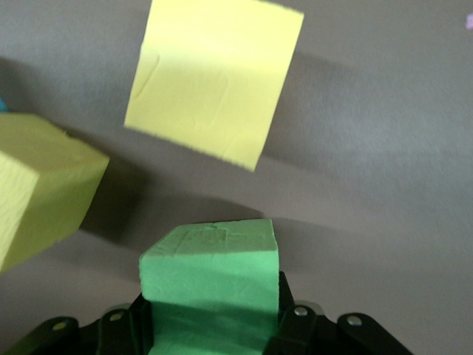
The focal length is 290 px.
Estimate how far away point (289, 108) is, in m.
0.172
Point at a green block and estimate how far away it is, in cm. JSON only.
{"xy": [209, 276], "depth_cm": 11.8}
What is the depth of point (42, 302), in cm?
21.4
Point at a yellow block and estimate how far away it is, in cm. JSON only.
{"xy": [216, 57], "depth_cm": 11.4}
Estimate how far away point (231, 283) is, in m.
0.117
